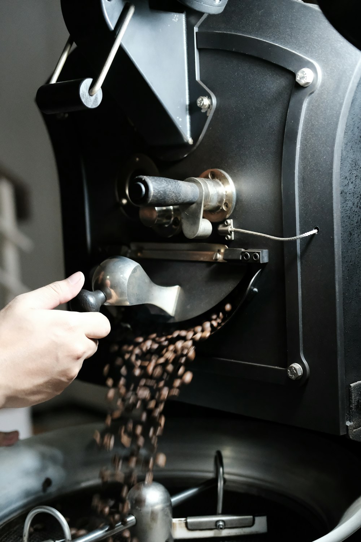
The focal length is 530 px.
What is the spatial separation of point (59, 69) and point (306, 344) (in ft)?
1.91

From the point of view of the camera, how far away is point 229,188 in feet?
2.86

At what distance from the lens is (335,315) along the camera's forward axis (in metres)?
0.78

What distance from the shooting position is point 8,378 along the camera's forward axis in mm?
705

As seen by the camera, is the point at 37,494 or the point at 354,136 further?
the point at 37,494

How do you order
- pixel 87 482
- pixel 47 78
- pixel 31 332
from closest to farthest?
pixel 31 332 → pixel 87 482 → pixel 47 78

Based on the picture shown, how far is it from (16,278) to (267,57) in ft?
2.65

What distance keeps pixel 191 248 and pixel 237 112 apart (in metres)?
0.24

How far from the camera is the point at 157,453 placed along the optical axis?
1082 mm

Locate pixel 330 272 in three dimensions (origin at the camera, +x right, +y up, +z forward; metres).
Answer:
(0.22, 0.00, 0.78)

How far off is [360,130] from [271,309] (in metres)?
0.31

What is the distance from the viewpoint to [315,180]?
0.78 meters

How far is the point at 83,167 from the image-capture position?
1102 mm

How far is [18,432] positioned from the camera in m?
0.86

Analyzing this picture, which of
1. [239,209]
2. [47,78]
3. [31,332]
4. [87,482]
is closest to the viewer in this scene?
[31,332]

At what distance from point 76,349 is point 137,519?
12.0 inches

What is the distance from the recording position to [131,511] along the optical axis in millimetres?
831

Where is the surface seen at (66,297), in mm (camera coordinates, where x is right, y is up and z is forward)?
(-165, -38, 758)

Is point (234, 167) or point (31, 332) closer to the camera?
point (31, 332)

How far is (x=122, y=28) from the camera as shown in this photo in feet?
2.49

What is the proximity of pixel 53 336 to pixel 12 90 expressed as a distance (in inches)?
31.2

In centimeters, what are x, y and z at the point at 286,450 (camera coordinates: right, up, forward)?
(21, -36, 105)

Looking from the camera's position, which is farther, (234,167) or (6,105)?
(6,105)
